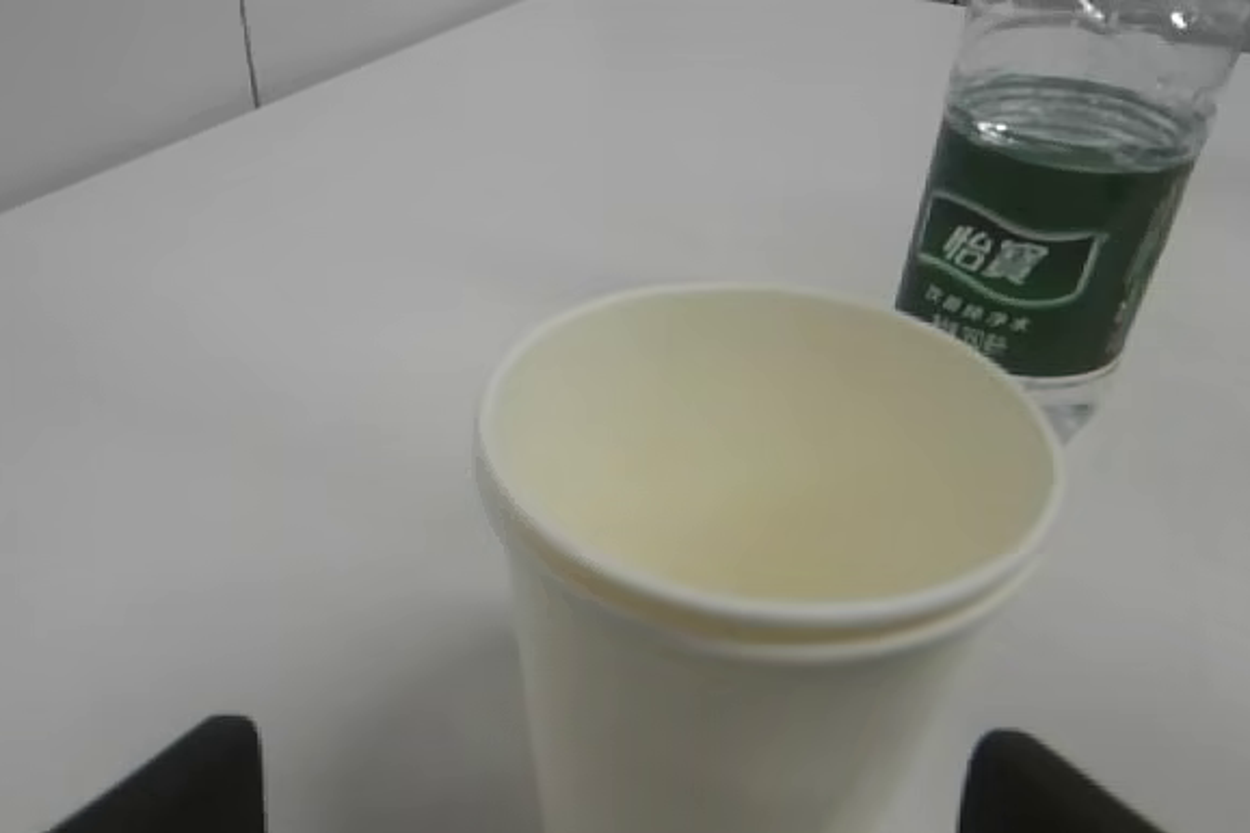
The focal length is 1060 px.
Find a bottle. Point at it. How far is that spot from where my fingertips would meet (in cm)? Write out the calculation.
Where the fingertips would meet: at (626, 761), depth ~ 12.0 cm
Bottle: at (1082, 98), depth ~ 23.8 cm
Ahead = object depth - fingertip depth = 23.8 - 12.0 = 11.8 cm
Right of the fingertips ~ 10.3 cm
Down from the fingertips ~ -11.7 cm
Distance = sqrt(ahead**2 + right**2 + down**2) = sqrt(11.8**2 + 10.3**2 + (-11.7)**2) = 19.6 cm
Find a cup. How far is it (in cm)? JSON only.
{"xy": [764, 498], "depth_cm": 16.9}
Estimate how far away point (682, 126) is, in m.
0.479
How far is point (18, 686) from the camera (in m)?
0.203
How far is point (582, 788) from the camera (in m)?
0.134
